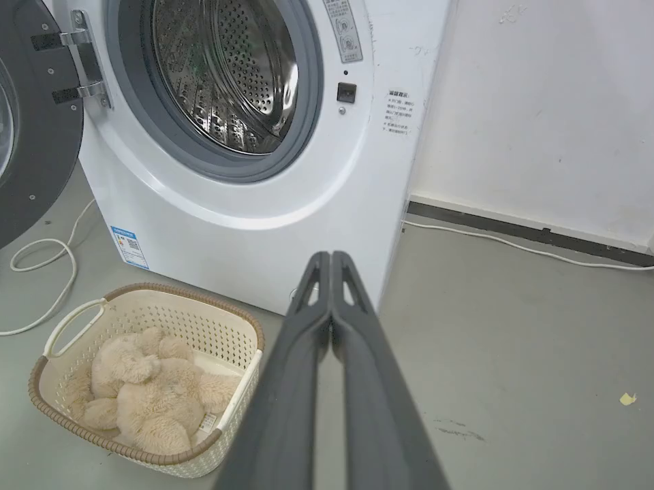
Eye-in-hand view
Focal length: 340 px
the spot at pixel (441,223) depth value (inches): 41
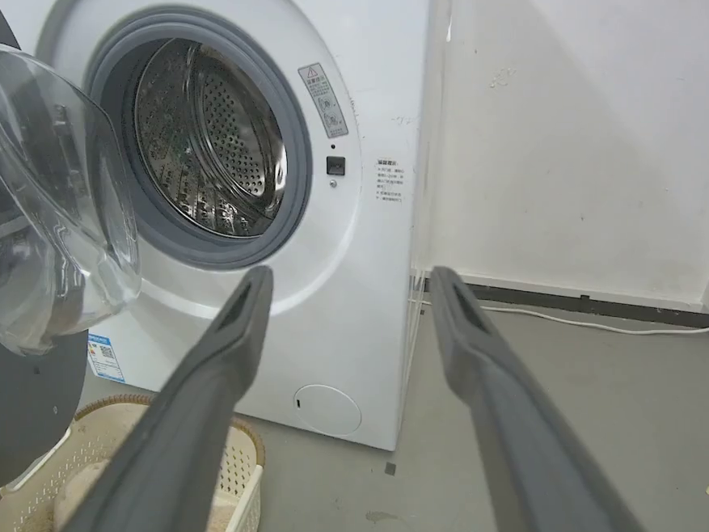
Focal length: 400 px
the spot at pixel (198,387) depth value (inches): 3
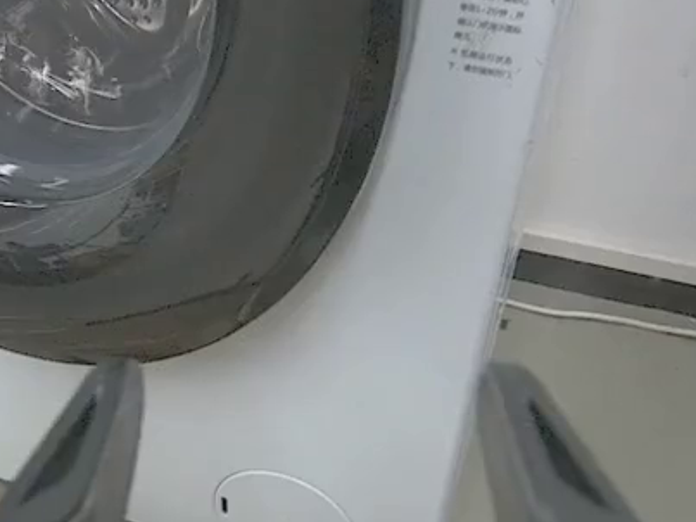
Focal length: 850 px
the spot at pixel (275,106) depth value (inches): 16
